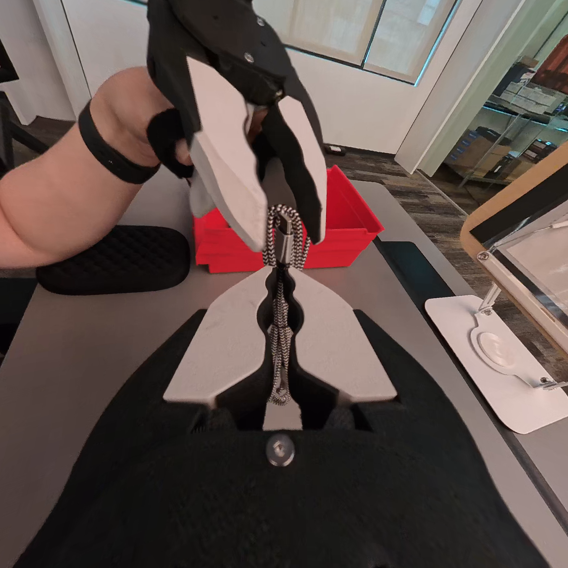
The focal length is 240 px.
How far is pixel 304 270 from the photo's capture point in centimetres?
43.7

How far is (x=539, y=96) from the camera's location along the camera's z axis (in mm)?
2265

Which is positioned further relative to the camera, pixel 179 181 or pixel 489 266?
pixel 179 181

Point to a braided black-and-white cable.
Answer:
(279, 322)

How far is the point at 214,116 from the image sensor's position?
0.11 meters

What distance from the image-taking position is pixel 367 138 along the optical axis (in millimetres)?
2926

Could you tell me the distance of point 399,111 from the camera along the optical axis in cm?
277.5

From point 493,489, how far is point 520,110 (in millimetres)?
3704

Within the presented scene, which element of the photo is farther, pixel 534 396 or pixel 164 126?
pixel 534 396

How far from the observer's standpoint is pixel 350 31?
2.19 meters

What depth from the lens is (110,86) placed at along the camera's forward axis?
0.526 ft

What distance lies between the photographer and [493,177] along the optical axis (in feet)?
10.20

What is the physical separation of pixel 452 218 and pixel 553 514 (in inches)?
109.59

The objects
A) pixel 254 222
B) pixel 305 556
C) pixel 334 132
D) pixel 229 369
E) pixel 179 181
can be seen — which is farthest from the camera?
pixel 334 132

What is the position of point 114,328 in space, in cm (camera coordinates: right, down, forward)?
(-21.1, 5.5, 29.7)

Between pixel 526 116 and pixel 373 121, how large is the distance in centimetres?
145.9

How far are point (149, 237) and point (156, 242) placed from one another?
0.01 meters

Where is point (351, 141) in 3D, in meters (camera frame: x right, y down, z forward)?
(0.823, -1.732, 2.903)
